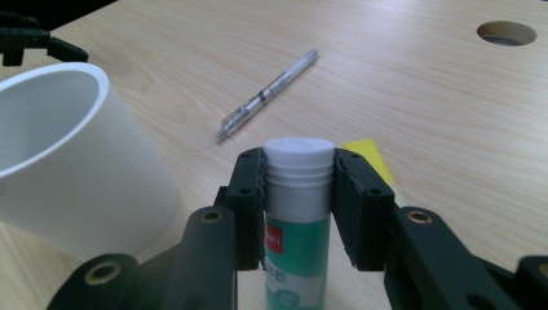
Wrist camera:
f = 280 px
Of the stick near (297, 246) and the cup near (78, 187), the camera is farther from the cup.
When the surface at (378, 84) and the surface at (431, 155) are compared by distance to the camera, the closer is the surface at (431, 155).
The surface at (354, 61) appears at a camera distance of 28.6 cm.
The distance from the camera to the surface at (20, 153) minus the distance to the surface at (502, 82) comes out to -7.3 cm.
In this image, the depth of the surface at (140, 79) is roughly 31.9 cm.
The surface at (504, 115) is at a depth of 21.5 cm.
